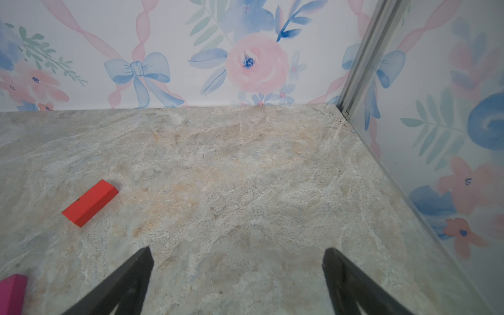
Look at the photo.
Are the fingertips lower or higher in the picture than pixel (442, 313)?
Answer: In the picture, the fingertips appear higher than pixel (442, 313).
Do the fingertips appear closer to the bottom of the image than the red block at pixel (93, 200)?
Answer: Yes.
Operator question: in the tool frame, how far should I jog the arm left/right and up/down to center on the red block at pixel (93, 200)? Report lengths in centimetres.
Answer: You'd move 21.3 centimetres to the left and 7.7 centimetres down.
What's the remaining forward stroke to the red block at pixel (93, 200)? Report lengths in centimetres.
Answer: 13.6 centimetres forward.
